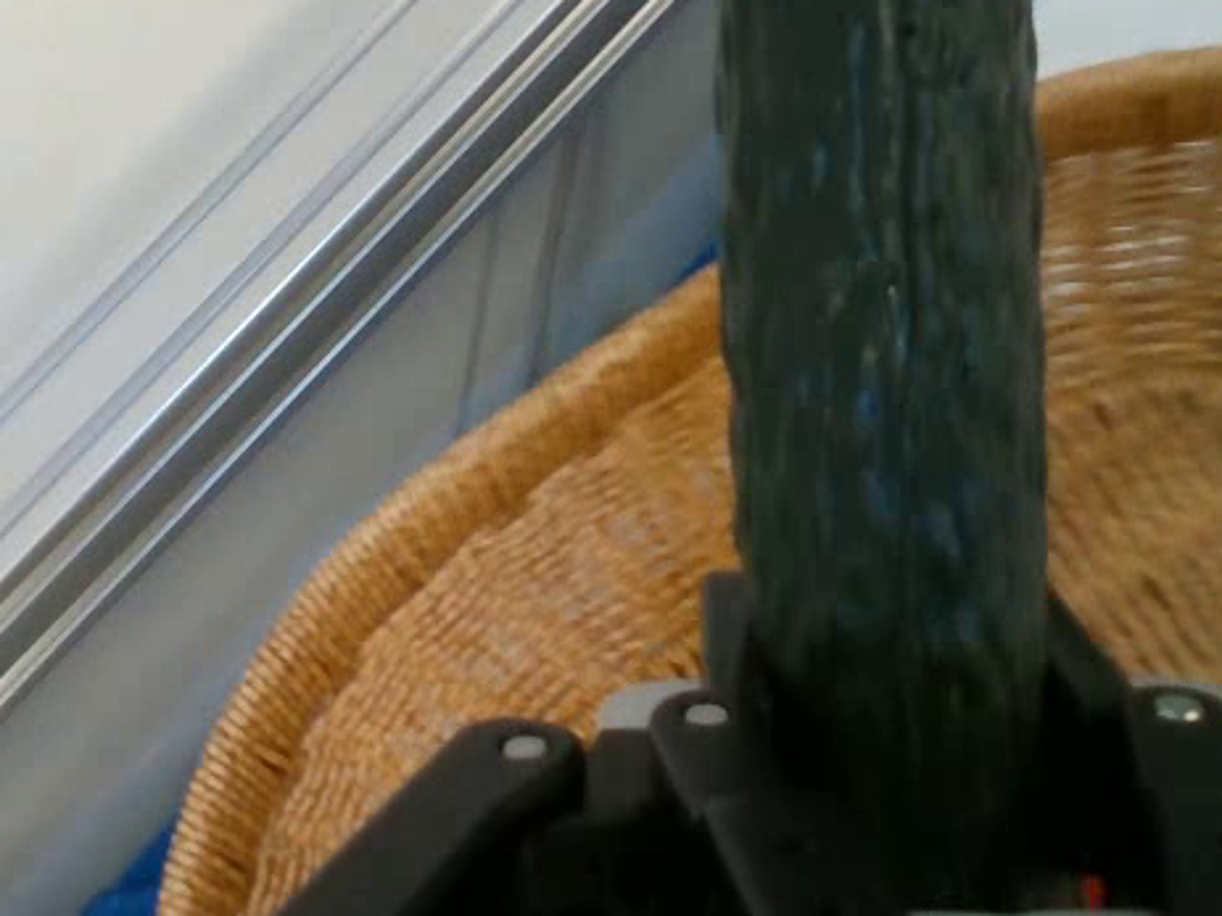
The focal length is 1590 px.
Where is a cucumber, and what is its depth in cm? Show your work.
Position in the image: (885, 347)
Opposite edges: (723, 332), (1042, 324)
Size in pixels = sqrt((1042 - 723)**2 + (332 - 324)**2) = 319 px
Physical size ~ 2.8 cm
Depth = focal length * physical size / size in pixels = 1590 * 2.8 / 319 = 14.0 cm
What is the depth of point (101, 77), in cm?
53.2
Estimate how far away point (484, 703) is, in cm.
36.9
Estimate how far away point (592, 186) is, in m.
0.647
